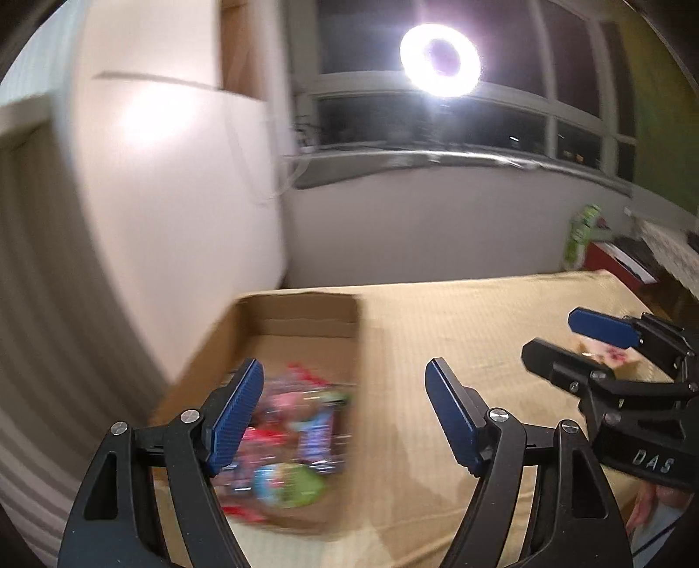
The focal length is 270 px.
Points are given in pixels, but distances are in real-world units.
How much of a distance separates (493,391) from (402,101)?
4.946 ft

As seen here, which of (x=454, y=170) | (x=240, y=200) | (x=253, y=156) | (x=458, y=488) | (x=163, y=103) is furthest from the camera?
(x=454, y=170)

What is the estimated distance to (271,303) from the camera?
33.9cm

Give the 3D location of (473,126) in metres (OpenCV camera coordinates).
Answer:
(0.763, -0.973, 1.239)

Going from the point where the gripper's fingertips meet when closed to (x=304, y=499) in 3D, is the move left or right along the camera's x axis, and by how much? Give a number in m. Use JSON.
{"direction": "left", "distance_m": 0.031}

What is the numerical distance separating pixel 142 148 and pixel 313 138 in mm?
1305

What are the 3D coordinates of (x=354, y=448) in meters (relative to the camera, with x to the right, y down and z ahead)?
(0.009, 0.142, 0.213)

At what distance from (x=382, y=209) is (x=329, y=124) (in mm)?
871

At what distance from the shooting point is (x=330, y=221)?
81.4cm

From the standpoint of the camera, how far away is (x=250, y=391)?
9.5 centimetres

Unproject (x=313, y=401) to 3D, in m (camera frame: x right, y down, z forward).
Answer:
(-0.029, 0.103, 0.237)

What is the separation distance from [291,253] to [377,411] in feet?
2.310

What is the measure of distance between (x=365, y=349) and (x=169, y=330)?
243 millimetres

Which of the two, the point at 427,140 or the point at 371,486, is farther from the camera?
the point at 427,140

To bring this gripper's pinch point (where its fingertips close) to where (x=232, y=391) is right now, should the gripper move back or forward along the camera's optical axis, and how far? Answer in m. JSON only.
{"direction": "back", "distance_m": 0.046}

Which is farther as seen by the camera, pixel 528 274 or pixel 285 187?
pixel 528 274

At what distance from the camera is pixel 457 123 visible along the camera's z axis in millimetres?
1243

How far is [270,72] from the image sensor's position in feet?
1.958

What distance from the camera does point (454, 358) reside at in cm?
29.5

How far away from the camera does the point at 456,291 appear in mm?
407

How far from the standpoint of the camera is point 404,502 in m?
0.163

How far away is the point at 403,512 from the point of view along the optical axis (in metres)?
0.155

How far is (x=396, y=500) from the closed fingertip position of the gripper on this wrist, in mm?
144

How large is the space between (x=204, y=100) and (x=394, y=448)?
0.551m

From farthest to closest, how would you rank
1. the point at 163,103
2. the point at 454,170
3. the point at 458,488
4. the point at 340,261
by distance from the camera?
1. the point at 340,261
2. the point at 454,170
3. the point at 163,103
4. the point at 458,488

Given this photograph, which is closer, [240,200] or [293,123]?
[240,200]

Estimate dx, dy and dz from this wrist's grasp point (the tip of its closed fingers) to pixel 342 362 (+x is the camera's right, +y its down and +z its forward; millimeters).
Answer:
(-2, 48, 173)
